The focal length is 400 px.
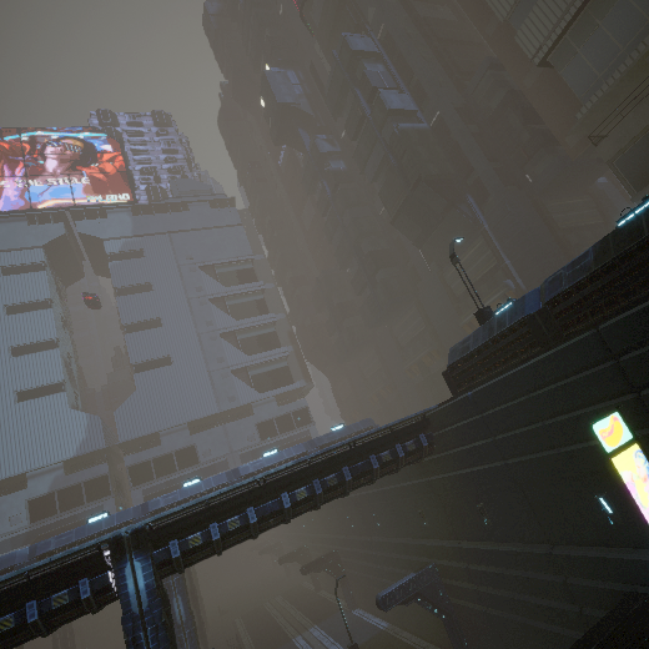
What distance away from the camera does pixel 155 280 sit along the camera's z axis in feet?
202

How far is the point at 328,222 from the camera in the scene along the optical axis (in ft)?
162

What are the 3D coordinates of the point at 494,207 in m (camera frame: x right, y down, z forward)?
(13.52, -9.24, 30.57)

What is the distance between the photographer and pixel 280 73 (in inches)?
2049

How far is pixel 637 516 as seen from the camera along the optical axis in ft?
34.7

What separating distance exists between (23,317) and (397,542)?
2157 inches

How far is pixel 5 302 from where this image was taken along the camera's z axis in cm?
5506

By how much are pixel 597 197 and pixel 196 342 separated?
5112 centimetres

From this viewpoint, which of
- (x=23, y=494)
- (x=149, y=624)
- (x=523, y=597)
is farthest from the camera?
(x=23, y=494)

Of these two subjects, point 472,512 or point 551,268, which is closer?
point 472,512

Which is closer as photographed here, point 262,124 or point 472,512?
point 472,512

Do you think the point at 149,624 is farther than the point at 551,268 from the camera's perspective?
No

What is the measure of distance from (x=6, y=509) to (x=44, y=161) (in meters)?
50.2

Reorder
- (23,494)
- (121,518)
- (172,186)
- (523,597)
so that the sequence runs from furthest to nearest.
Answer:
(172,186)
(23,494)
(121,518)
(523,597)

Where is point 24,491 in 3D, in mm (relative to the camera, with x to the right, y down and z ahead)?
(-32926, 18367, 46849)

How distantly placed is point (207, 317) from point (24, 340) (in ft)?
72.6

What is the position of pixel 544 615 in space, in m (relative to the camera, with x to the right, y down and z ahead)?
(8.24, 10.86, 14.40)

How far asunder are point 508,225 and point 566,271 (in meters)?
19.9

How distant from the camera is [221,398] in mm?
56499

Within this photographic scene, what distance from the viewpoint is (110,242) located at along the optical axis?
62378 mm

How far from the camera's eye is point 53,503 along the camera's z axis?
4718 cm

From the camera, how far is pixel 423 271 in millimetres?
40399

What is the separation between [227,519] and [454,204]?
92.5 ft
